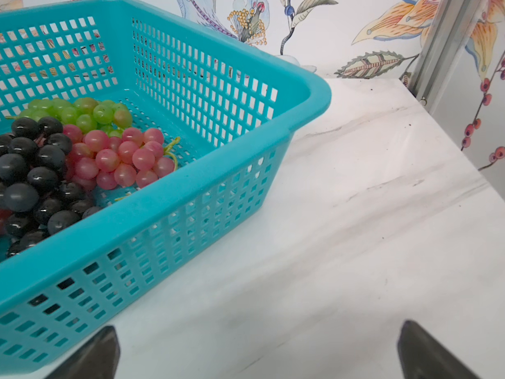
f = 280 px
left or right of the gripper, the teal basket near (312, 94)? Answer in JSON.

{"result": "right"}

What is the depth gap between the gripper fingertips and the teal basket near (312, 94), along the approach direction only in centimetres? Answer in JSON.

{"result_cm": 12.3}

From the gripper's perspective, how far above or below its aim is the teal basket near (312, 94) in centimetres? Answer in JSON. Count down as positive.

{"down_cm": -6.0}

